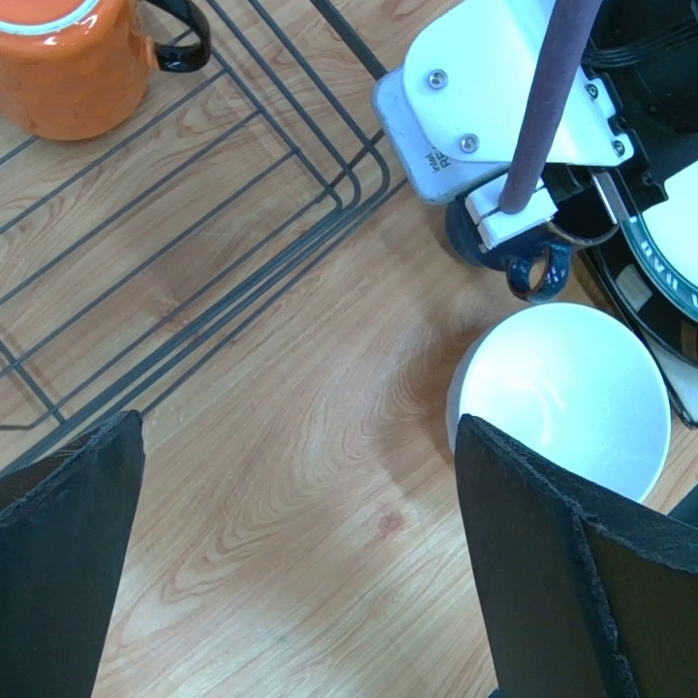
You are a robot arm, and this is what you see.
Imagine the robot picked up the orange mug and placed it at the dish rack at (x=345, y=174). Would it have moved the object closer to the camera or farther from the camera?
Farther

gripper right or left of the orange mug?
Right

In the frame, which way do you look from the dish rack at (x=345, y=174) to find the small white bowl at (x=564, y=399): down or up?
Down

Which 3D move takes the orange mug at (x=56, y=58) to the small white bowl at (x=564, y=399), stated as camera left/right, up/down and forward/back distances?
26.2 centimeters right, 15.2 centimeters down and 11.6 centimeters forward

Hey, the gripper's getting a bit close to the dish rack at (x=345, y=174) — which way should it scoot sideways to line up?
Right

